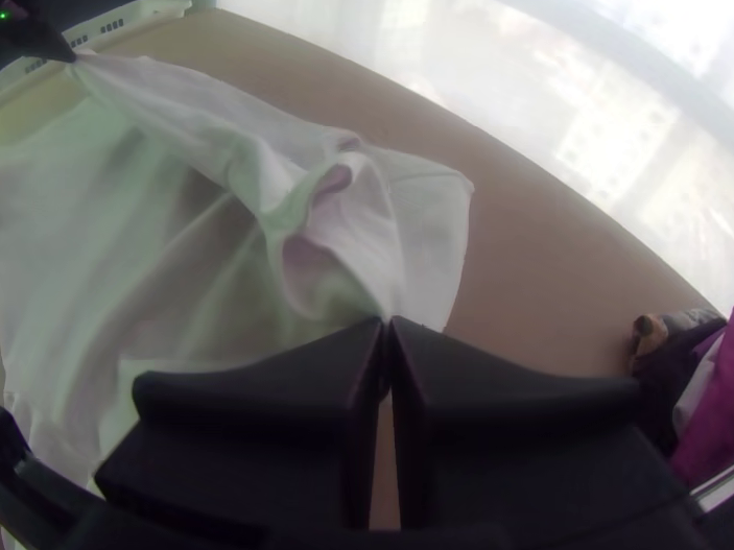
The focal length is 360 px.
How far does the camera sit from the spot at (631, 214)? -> Looks like 51.5 centimetres.
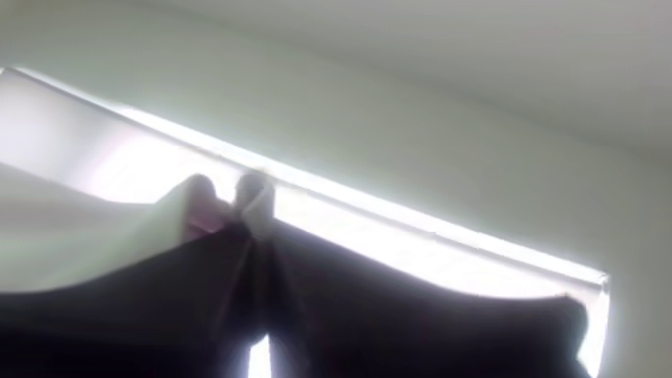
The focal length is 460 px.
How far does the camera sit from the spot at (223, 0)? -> Looks like 119.5 centimetres.
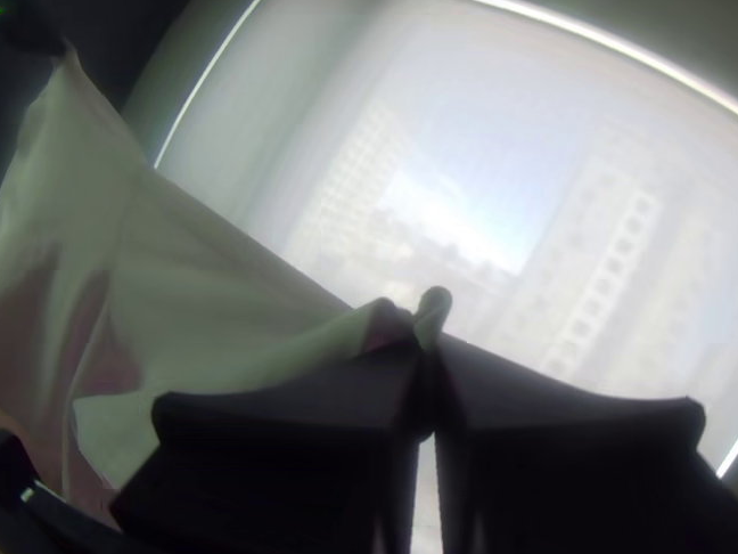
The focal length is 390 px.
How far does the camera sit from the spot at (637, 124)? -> Looks like 64.5 centimetres.
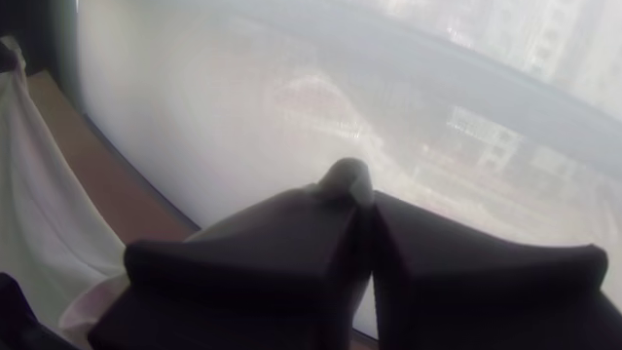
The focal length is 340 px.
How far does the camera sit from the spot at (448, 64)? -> Looks like 31.4 centimetres.
